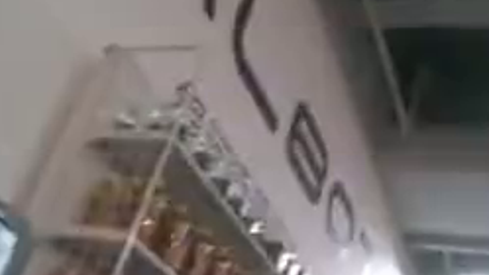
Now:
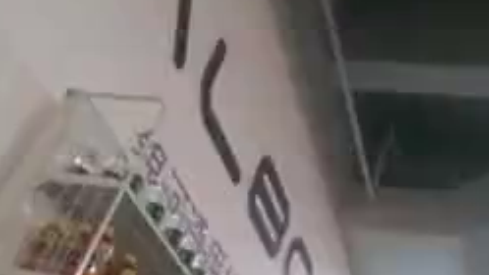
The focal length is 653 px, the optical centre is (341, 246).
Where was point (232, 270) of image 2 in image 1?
[277, 216]
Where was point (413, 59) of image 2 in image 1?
out of view
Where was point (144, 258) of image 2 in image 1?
[194, 208]
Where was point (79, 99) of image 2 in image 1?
[119, 55]
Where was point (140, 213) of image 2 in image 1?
[188, 164]
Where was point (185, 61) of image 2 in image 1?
[215, 10]
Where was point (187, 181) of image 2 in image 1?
[226, 131]
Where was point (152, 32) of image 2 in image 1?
out of view
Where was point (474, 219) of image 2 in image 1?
out of view
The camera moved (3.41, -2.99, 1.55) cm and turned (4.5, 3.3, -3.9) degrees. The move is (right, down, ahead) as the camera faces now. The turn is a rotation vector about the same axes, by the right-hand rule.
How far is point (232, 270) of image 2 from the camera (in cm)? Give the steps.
In image 1: (277, 216)
Lens distortion: small
With the camera's turn undone = (277, 216) rotated by (-4.5, -3.3, 3.9) degrees = (239, 262)
Disparity in y = 262 - 270 = -8 px, too small to triangulate
Depth ≈ 342.7 cm
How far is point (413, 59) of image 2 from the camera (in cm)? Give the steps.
In image 1: out of view, so can't triangulate
Depth ≈ 390.9 cm
